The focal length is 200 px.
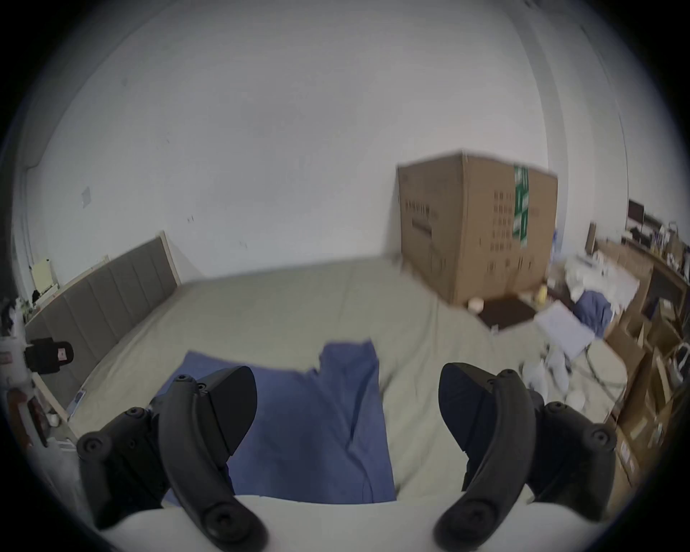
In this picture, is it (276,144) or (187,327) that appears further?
(276,144)

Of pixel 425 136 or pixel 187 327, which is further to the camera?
pixel 425 136

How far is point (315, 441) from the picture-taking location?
0.989 ft

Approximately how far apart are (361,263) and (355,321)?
498 millimetres

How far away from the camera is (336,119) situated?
87.8cm

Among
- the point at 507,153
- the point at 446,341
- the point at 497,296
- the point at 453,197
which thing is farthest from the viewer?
the point at 507,153

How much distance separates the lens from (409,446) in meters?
0.28

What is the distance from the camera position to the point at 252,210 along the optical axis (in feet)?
3.42

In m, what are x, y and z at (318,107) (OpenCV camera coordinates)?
(-0.138, -0.893, 0.841)

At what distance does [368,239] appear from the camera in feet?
3.85

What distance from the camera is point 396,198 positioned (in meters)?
1.09

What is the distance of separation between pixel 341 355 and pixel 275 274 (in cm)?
71.6

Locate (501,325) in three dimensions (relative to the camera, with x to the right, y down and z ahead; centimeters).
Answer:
(50.3, 15.5, 51.8)

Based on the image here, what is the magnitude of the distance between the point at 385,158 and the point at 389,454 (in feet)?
3.96

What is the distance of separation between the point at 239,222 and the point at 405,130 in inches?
42.21

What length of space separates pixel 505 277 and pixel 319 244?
94.4 centimetres

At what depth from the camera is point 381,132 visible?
3.024 feet

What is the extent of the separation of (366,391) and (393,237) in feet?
3.12

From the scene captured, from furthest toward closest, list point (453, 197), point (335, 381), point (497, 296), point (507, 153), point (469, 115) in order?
point (507, 153)
point (469, 115)
point (497, 296)
point (453, 197)
point (335, 381)

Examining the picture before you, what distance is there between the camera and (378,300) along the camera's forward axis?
0.74 metres

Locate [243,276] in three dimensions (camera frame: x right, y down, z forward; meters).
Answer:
(-0.597, -0.002, 1.116)

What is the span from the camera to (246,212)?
1043 millimetres

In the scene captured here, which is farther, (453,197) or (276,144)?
(276,144)
